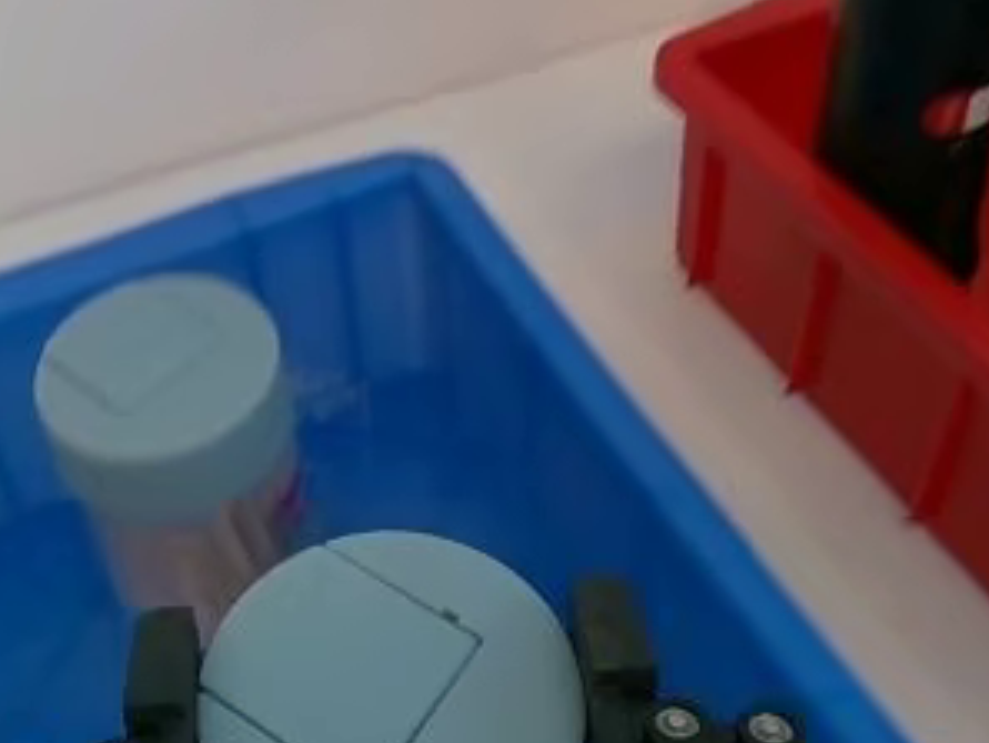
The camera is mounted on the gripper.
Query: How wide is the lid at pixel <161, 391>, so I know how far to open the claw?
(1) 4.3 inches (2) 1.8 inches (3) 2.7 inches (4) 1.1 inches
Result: (2)
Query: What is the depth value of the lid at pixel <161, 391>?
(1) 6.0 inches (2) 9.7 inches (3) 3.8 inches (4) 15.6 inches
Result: (2)
